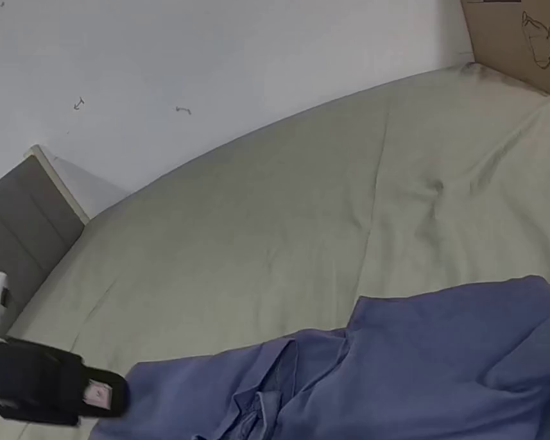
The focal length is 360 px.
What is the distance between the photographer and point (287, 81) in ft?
3.631

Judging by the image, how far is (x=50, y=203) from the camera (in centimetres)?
121.8

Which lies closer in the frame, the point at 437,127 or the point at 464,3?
the point at 437,127

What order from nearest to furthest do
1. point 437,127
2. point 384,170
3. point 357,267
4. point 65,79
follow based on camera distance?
point 357,267, point 384,170, point 437,127, point 65,79

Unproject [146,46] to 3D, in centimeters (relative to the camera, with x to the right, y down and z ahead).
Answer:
(-42.2, -56.5, 107.9)

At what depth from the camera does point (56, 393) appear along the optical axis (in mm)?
210

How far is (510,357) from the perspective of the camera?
0.582ft

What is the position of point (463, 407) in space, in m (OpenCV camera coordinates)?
(0.107, 0.106, 0.170)

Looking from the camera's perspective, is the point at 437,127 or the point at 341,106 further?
the point at 341,106

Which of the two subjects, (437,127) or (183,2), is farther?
(183,2)

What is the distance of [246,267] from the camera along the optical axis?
46.7cm

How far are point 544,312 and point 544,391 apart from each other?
6.0cm

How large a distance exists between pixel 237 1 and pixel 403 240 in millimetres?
964

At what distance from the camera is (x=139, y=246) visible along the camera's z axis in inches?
29.43

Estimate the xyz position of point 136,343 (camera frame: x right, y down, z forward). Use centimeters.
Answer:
(-18.7, 15.1, 44.3)

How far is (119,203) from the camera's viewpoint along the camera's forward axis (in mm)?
1296

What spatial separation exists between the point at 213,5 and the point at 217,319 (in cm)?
98.6

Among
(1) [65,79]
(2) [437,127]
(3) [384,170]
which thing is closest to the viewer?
(3) [384,170]

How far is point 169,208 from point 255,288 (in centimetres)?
51.7

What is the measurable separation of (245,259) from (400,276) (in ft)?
0.730

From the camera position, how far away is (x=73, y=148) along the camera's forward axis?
49.66 inches

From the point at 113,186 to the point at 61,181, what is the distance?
23.5 centimetres

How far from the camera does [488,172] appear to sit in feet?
1.343
